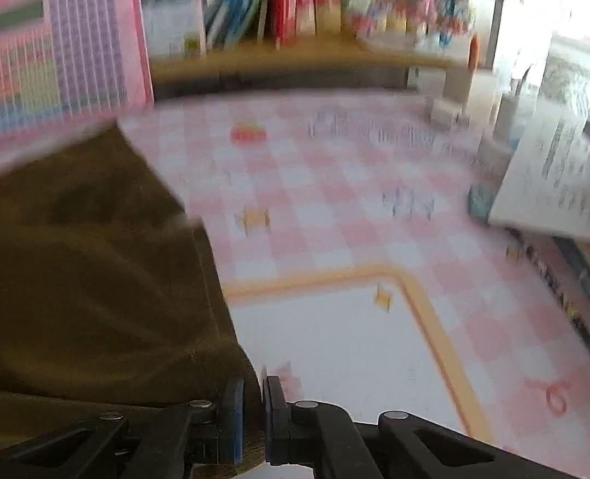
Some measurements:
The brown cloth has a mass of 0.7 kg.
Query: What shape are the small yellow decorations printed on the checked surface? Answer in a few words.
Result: Small stars.
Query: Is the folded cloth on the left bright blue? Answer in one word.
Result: No
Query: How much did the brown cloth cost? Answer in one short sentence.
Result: I can't tell the brown cloth's price from the photo.
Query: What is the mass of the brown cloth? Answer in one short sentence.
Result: The brown cloth has a mass of 0.7 kg.
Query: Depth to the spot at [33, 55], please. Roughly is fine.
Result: 15 in
